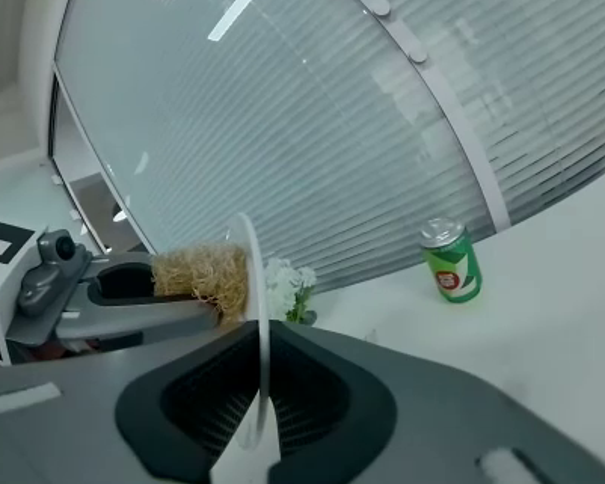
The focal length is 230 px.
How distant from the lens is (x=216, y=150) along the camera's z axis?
20.56 inches

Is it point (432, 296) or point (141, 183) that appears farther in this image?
point (141, 183)

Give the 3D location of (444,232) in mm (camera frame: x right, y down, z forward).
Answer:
(177, -7, 267)

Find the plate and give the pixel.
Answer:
[254,267]

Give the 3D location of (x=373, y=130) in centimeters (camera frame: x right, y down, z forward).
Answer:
(13.8, -20.3, 38.9)

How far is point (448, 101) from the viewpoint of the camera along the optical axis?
0.30 meters

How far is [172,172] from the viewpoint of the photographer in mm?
616

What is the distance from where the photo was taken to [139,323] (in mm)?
109

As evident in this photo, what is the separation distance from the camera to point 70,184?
122.6 cm

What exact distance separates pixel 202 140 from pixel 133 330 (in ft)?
1.81

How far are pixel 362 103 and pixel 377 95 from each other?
0.03 metres

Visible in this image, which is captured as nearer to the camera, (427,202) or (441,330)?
(441,330)

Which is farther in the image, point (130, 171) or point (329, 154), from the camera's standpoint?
point (130, 171)

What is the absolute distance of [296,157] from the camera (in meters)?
0.47

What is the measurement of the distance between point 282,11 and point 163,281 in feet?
1.66

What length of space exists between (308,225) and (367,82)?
33.0 centimetres

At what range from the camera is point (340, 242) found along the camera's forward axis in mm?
533

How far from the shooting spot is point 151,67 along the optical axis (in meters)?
0.44
